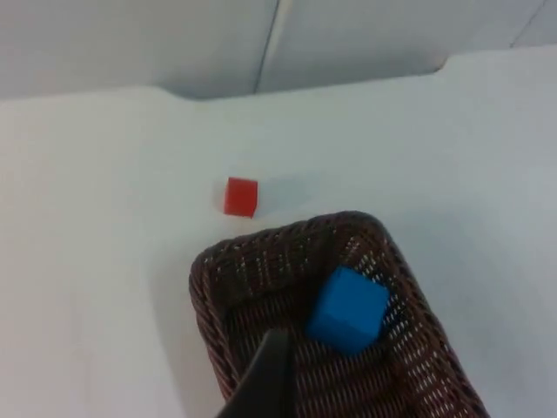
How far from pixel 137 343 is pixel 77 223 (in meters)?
0.128

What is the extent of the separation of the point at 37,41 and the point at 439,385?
0.466 metres

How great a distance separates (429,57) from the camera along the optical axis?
0.750m

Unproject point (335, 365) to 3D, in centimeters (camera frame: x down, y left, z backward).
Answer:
(13.1, -4.8, -47.7)

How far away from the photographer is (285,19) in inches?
22.90

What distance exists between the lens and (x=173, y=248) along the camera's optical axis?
1.652 ft

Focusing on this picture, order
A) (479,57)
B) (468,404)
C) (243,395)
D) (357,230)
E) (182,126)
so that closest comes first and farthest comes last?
(243,395)
(468,404)
(357,230)
(182,126)
(479,57)

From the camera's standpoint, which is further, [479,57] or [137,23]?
[479,57]

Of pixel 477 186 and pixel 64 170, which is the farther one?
pixel 477 186

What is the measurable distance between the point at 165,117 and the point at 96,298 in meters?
0.216

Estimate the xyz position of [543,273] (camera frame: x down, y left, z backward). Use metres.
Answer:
(0.060, -0.289, -0.596)

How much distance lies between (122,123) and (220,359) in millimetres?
291

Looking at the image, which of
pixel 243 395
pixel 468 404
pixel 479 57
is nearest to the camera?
pixel 243 395

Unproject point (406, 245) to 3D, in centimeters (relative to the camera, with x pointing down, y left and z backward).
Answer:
(2.8, -13.4, -57.2)

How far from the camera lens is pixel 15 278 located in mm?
455

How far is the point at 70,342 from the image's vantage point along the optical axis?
0.440 m

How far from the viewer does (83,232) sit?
19.29 inches

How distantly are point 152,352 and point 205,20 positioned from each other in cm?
32.7

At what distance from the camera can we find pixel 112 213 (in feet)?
1.662

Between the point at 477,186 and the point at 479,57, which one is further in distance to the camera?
the point at 479,57

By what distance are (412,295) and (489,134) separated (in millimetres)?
325

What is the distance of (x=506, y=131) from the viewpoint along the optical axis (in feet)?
2.311

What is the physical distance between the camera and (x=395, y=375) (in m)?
0.484
